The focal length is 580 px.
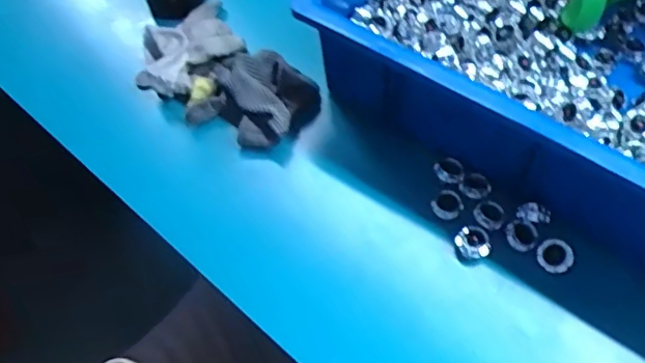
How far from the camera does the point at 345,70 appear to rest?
1.587 ft

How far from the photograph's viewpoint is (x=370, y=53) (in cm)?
42.8

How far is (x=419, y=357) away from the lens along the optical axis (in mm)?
441

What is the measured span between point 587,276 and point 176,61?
399mm

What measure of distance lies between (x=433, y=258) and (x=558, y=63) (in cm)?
22.5

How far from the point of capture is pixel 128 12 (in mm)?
619

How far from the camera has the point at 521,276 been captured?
45.1cm

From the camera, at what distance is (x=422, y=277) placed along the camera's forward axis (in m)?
0.465

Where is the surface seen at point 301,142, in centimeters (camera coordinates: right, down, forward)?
(-2.0, -3.6, 53.7)

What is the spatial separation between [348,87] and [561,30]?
0.217 metres

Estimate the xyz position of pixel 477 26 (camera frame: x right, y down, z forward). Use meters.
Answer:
(0.145, -0.145, 0.540)

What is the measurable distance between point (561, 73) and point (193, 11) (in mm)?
364

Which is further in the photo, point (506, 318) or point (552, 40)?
point (552, 40)

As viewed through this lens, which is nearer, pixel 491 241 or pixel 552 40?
pixel 491 241

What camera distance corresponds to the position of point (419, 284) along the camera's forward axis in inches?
18.25

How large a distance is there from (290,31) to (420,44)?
18.21 inches

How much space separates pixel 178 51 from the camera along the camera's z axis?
55.0cm

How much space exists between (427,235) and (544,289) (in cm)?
9.8

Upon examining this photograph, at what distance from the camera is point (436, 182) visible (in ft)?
1.631

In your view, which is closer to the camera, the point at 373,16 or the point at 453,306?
the point at 453,306

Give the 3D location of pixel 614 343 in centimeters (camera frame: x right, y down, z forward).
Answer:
(21.6, 12.0, 43.0)
